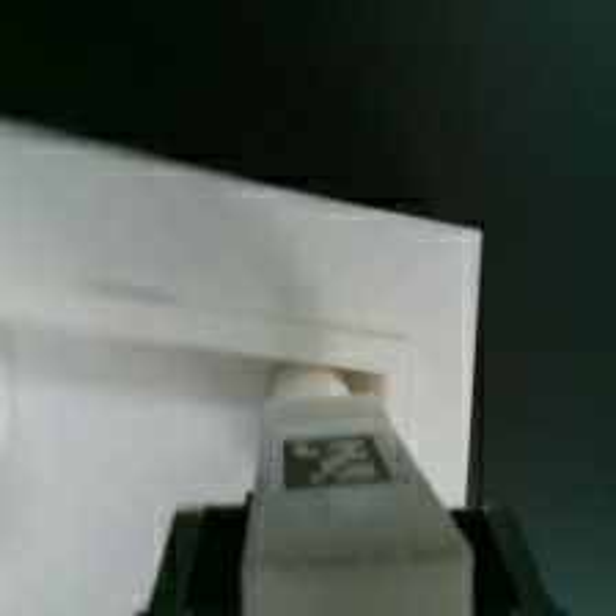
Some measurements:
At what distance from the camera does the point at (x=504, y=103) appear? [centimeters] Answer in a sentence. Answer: Seen from the camera, the point at (x=504, y=103) lies at a depth of 15.7 cm.
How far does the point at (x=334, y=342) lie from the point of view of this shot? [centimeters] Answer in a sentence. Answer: Along the camera's viewing axis, the point at (x=334, y=342) is 12.5 cm out.
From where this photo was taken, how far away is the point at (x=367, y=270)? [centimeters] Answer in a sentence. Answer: The photo places the point at (x=367, y=270) at a depth of 12.5 cm.
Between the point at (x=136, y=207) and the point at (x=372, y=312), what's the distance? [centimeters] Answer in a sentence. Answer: The straight-line distance between the point at (x=136, y=207) and the point at (x=372, y=312) is 6.7 cm.
